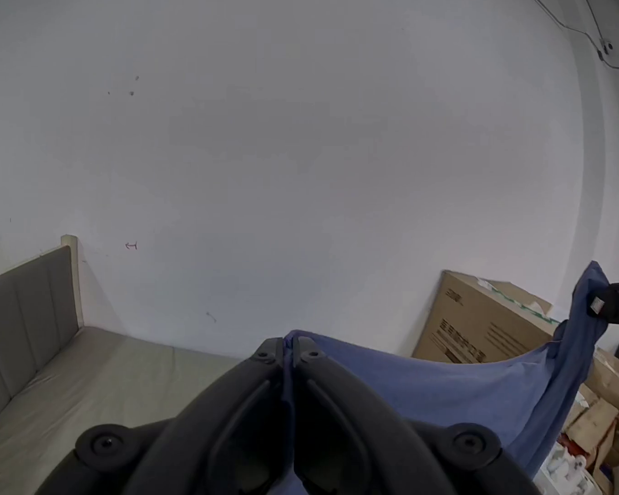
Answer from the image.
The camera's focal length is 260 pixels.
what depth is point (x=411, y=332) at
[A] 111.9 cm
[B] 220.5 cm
[A] 111.9 cm

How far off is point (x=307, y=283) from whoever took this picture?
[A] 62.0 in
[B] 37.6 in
[B] 37.6 in

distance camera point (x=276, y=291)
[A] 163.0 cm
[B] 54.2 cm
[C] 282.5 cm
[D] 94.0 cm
[D] 94.0 cm

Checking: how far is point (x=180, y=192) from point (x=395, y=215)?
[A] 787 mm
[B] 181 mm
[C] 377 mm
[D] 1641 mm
[A] 787 mm

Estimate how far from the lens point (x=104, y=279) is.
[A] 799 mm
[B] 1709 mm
[A] 799 mm

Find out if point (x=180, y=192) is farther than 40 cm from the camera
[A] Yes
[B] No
[A] Yes

